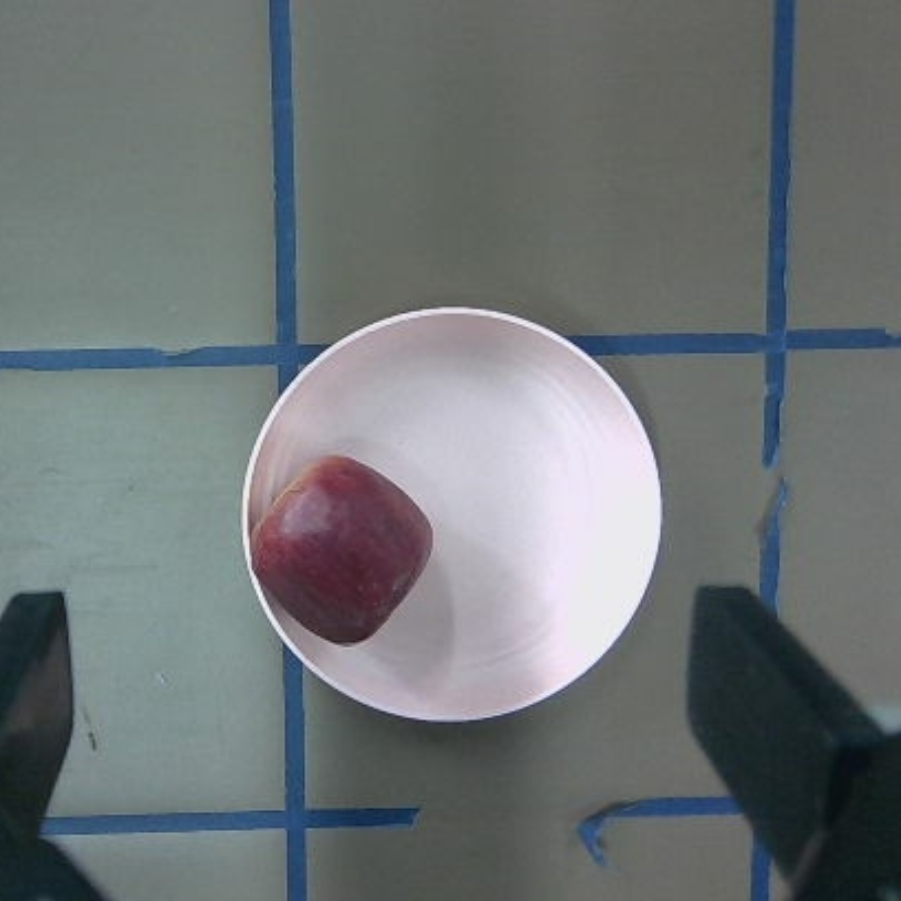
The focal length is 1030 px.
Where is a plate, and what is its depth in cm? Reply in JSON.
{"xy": [528, 482], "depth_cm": 50.6}
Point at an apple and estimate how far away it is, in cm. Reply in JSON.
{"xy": [341, 548], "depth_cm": 43.3}
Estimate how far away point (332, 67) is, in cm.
49.3
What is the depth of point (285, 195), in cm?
49.8
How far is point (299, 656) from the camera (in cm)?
48.9
